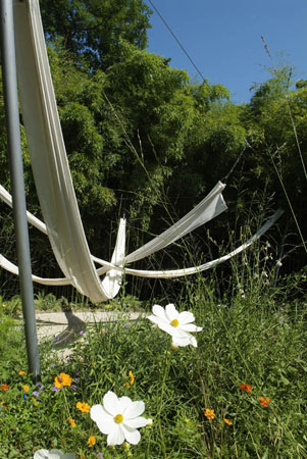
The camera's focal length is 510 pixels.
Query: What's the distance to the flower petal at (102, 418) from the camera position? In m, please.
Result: Depth: 0.618 meters.
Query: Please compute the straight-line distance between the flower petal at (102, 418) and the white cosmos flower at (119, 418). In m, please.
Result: Around 0.021 meters.
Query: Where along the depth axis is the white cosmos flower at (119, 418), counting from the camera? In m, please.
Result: 0.620 meters.
